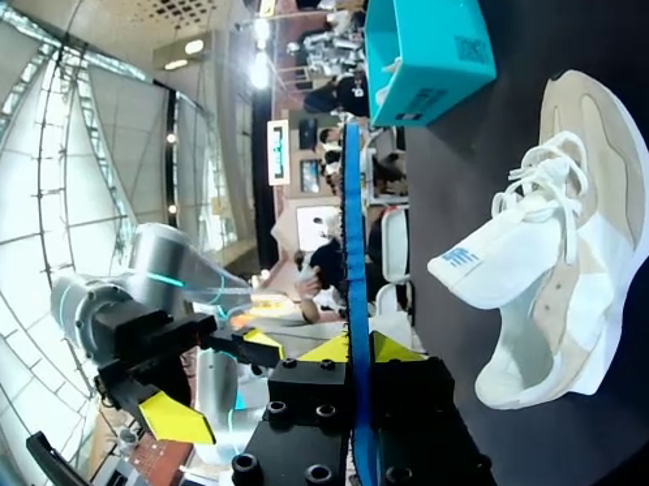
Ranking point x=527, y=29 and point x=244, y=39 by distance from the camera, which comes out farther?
point x=244, y=39
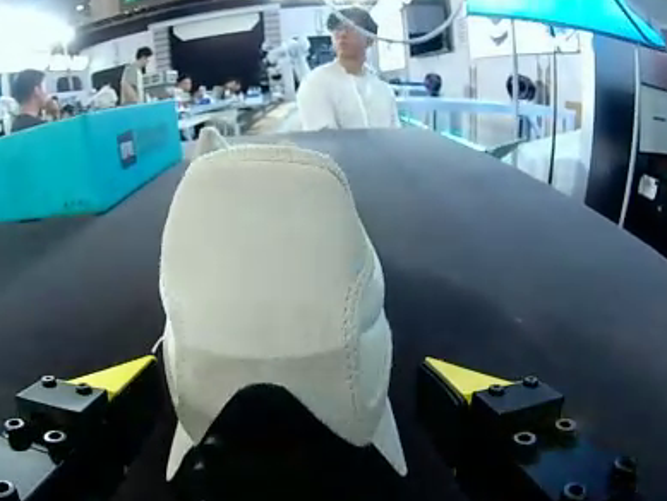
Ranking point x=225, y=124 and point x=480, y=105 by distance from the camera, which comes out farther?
point x=225, y=124
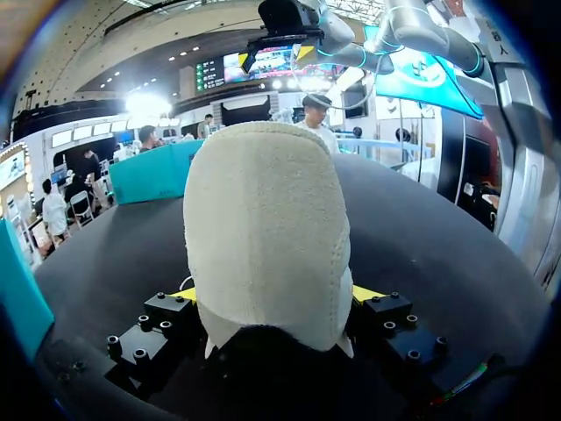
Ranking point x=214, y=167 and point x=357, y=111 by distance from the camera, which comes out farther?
point x=357, y=111
